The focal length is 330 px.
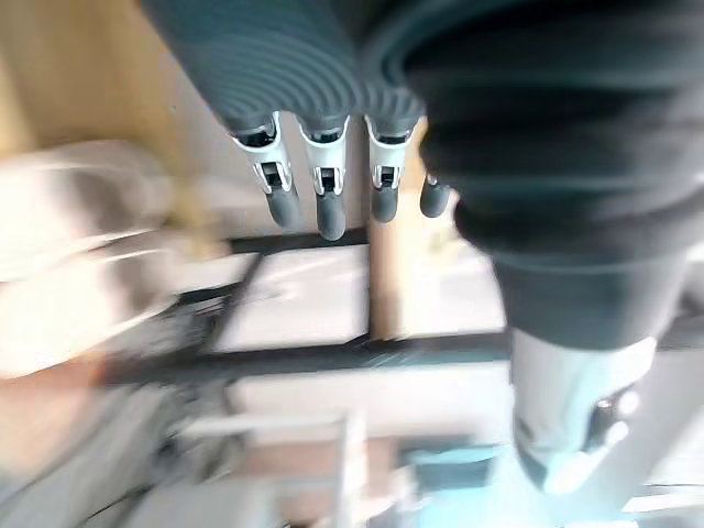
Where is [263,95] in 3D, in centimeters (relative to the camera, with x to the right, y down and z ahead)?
(-2.1, -3.8, 7.2)

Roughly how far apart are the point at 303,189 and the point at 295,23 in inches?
18.33

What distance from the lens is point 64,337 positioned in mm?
312

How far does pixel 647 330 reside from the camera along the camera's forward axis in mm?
89

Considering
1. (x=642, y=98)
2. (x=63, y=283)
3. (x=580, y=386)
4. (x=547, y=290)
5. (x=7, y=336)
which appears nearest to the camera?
(x=642, y=98)

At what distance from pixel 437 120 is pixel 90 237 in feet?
1.303

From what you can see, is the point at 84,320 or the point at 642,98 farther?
the point at 84,320

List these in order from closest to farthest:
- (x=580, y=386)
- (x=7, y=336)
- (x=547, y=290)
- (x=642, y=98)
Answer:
1. (x=642, y=98)
2. (x=547, y=290)
3. (x=580, y=386)
4. (x=7, y=336)

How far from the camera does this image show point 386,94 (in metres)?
0.068

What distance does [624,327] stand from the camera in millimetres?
90

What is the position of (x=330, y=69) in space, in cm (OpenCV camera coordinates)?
(-0.6, -3.8, 6.3)

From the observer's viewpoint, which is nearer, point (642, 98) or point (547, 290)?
point (642, 98)

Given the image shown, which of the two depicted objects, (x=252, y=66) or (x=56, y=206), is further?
(x=56, y=206)

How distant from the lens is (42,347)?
291 millimetres

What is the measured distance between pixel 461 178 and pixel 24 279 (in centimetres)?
37.0

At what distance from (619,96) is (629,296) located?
37mm

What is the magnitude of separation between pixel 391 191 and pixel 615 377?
10.8 centimetres

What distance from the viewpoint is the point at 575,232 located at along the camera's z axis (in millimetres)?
63

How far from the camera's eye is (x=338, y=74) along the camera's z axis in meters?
0.064

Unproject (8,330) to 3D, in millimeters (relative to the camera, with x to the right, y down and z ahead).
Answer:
(-283, 47, 263)

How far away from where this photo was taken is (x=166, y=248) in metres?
0.448

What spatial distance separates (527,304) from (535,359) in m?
0.045

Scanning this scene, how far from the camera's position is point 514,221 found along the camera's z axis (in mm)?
71
